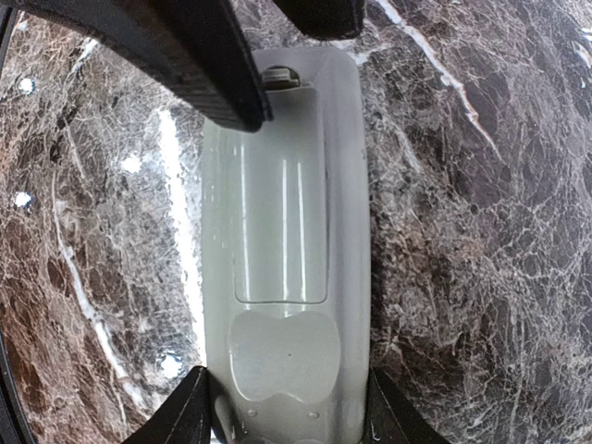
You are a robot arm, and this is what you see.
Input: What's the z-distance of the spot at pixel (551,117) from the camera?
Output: 9.8 centimeters.
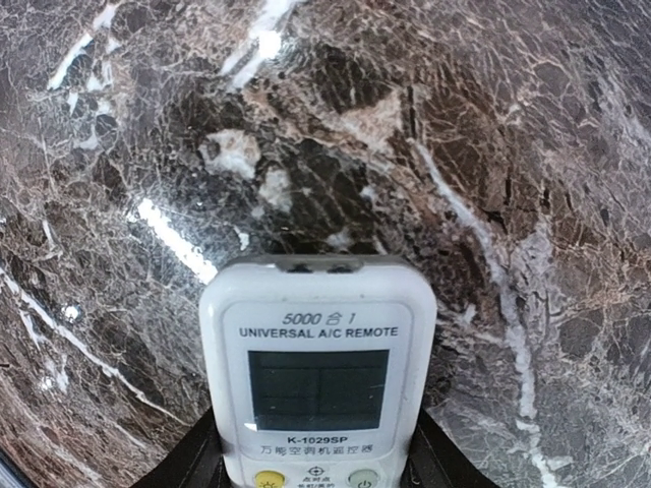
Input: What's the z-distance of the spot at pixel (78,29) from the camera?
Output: 8.2 centimeters.
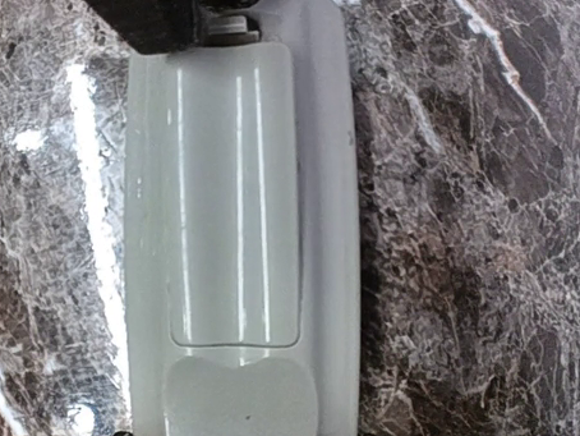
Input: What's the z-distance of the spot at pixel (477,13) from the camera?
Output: 10.9 centimeters.
